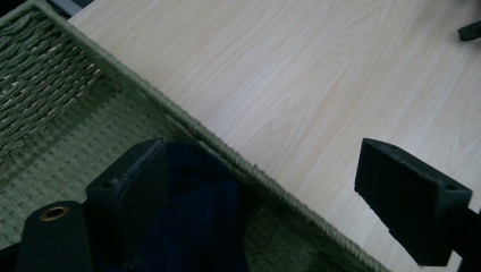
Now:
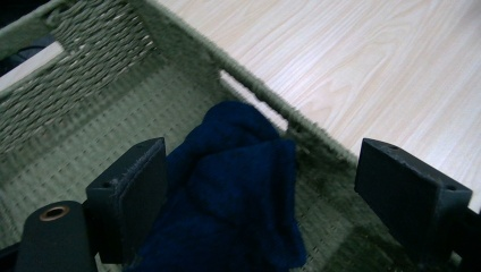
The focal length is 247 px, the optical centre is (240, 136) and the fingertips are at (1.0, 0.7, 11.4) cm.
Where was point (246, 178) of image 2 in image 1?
[186, 230]
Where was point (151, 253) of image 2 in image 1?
out of view
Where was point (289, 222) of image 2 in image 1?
[236, 271]
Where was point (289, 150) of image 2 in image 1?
[230, 193]
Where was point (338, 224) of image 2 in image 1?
[302, 251]
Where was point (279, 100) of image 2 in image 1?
[216, 140]
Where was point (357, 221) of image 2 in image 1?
[321, 247]
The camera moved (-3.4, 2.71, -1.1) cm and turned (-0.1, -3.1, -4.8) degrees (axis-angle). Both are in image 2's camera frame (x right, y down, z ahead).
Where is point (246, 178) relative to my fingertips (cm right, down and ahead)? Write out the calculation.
Same point in image 1: (186, 230)
Lens distortion: small
With the camera's turn undone = (186, 230) rotated by (0.1, 3.1, 4.8) degrees = (192, 224)
Parallax in x = 192 − 246 = -54 px
Pixels from centre = 192 − 240 = -48 px
Depth = (focal length × move right − pixels from centre × move ahead) / parallax = (247 × (-3.4) − (-48) × (-1.1)) / (-54) = (-839.8 − 52.8) / (-54) = -892.6 / (-54) = 16.5 cm
Right of the camera = (x − centre x) × depth / focal length = (246 − 240) × 16.5 / 247 = 0.4 cm
Down from the camera = (y − centre y) × depth / focal length = (178 − 136) × 16.5 / 247 = 2.8 cm
Offset = (right, down, depth) − fingertips = (0.4, 2.8, 16.5) − (1.0, 0.7, 11.4) = (-0.6, 2.1, 5.1) cm
Would the fingertips close on that exact spot? no
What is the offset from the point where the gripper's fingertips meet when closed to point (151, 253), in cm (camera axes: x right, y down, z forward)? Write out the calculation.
Same point in image 1: out of view, so can't triangulate
Estimated depth ≈ 14.1 cm
Right of the camera = (x − centre x) × depth / focal length = (151 − 240) × 14.1 / 247 = -5.1 cm
Down from the camera = (y − centre y) × depth / focal length = (253 − 136) × 14.1 / 247 = 6.7 cm
Offset = (right, down, depth) − fingertips = (-5.1, 6.7, 14.1) − (1.0, 0.7, 11.4) = (-6.1, 6.0, 2.7) cm
Would the fingertips close on that exact spot? no
